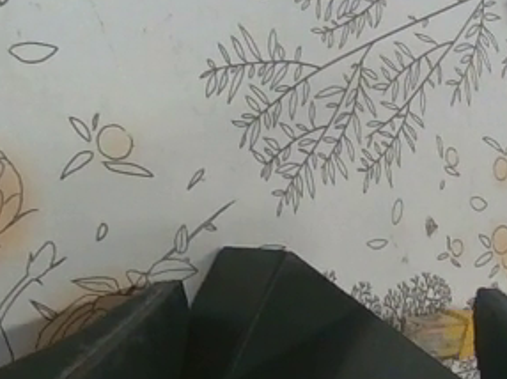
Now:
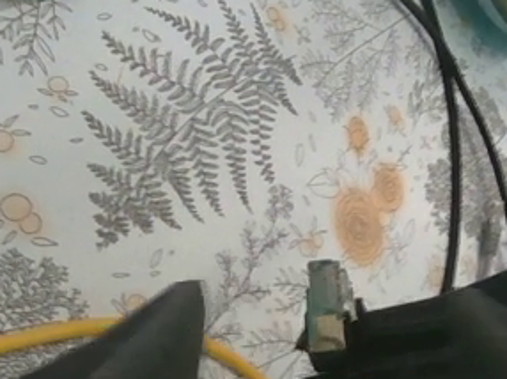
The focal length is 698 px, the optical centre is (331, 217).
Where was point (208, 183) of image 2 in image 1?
out of view
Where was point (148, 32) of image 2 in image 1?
out of view
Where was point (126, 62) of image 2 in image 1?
out of view
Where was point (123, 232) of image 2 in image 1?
out of view
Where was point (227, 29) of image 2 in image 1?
out of view
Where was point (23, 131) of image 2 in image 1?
out of view
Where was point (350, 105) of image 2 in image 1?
out of view
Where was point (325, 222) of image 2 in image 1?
out of view
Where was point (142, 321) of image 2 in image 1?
on the gripper
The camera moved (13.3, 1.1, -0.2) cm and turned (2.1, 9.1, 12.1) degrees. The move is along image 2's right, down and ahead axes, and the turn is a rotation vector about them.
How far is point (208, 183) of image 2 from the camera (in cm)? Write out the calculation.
Match in image 1: out of view, so can't triangulate
Depth ≈ 31.3 cm
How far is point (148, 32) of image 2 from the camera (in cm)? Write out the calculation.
Match in image 1: out of view, so can't triangulate
Depth ≈ 30.3 cm
